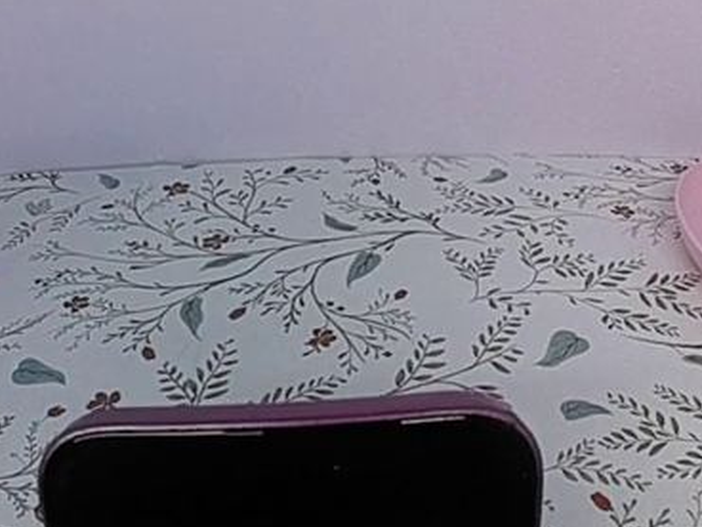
Operator: Depth reading at the spot at pixel (x=531, y=300)? Use centimetres. Round it. Return JSON.
Robot: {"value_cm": 33}
Operator: For the log: distance between the spot at pixel (x=357, y=274) and the spot at pixel (x=506, y=172)? Use centimetres. Round it. Return JSON.
Robot: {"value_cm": 15}
Operator: closest to cam between the spot at pixel (x=216, y=371) and the spot at pixel (x=48, y=478)? Return JSON.
Robot: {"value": "spot at pixel (x=48, y=478)"}
Operator: Determine the additional camera distance of the spot at pixel (x=357, y=274) over the spot at pixel (x=426, y=369). Use centimetres. Round it. Return JSON.
Robot: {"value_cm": 6}
Operator: Give the depth of the spot at pixel (x=239, y=172) relative to the camera. Use centimetres. Round it. Return JSON.
Robot: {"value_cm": 45}
Operator: What's the distance from my viewpoint to the spot at pixel (x=506, y=172)? Use centimetres. Round it. Return JSON.
Robot: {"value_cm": 44}
